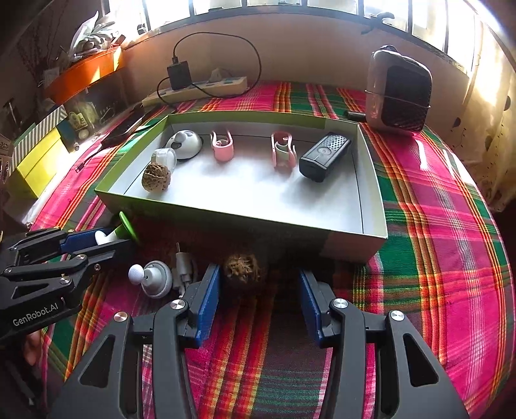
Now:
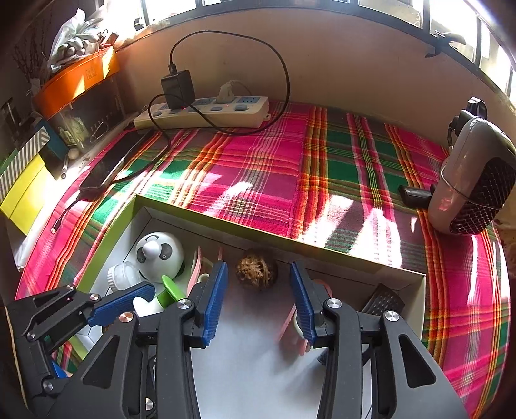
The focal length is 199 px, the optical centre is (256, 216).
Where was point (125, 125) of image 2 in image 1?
[131, 109]
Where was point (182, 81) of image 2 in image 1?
[182, 68]
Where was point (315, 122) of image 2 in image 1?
[282, 89]
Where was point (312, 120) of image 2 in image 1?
[279, 88]
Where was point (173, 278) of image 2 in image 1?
[194, 153]
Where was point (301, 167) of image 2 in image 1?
[273, 107]
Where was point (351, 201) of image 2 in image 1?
hidden
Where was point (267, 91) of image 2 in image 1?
[245, 74]
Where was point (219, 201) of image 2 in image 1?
hidden
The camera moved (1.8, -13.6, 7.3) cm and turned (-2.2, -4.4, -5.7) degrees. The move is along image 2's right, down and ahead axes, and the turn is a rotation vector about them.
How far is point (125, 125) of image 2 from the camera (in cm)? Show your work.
In image 1: (131, 109)
Lens distortion: too large to triangulate
Depth by eye: about 36.5 cm
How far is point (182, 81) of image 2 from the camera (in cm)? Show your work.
In image 1: (182, 68)
Lens distortion: too large to triangulate
Depth by eye: about 25.9 cm
